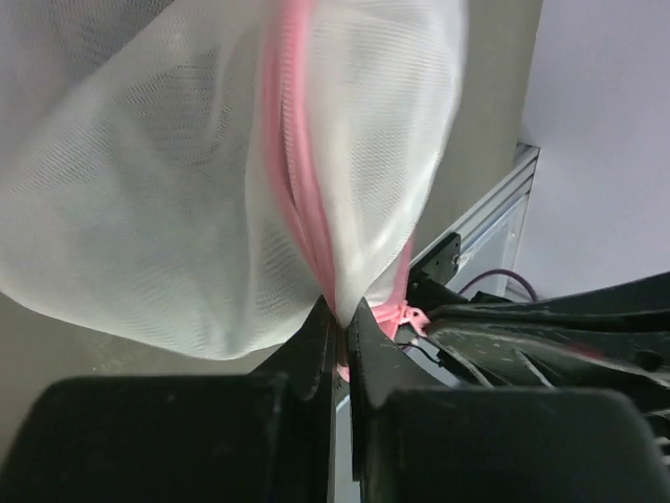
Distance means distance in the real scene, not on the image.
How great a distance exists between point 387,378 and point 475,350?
0.12m

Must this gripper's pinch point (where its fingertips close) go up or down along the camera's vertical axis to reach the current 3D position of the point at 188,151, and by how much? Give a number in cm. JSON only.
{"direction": "up", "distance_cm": 6.5}

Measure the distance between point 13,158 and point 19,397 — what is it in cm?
12.6

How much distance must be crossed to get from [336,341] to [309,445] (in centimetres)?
4.9

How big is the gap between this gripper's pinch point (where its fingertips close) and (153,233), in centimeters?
9.1

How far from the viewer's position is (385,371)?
78 mm

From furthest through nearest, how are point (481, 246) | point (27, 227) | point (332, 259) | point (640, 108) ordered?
1. point (481, 246)
2. point (640, 108)
3. point (27, 227)
4. point (332, 259)

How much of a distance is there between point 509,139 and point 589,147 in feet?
0.41

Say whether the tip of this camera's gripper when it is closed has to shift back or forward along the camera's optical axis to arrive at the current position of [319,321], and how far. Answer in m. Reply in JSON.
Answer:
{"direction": "back", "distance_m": 0.036}

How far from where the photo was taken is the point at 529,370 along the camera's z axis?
0.18m

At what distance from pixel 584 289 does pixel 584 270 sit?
37 mm

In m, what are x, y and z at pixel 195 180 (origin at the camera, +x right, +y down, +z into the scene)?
(-0.066, -0.032, 0.185)

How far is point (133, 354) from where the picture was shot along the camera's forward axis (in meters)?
0.24

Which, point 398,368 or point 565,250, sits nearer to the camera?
point 398,368

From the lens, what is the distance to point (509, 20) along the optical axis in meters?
0.39

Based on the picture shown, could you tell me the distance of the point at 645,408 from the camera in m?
0.16

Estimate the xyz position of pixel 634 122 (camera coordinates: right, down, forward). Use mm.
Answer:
(352, -155, 483)

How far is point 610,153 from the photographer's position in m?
0.53

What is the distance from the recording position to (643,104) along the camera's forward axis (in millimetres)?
466

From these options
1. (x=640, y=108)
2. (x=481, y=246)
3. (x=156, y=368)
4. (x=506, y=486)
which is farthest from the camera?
(x=481, y=246)

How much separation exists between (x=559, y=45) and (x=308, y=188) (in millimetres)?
510

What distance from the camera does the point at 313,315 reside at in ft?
0.39

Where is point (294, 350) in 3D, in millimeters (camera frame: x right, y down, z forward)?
(-10, 22, 92)

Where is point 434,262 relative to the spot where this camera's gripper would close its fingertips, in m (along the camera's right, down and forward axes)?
(0.110, -0.007, 0.330)

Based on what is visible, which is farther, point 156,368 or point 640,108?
point 640,108

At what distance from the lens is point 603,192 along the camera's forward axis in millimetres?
564

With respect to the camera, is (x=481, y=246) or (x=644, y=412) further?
(x=481, y=246)
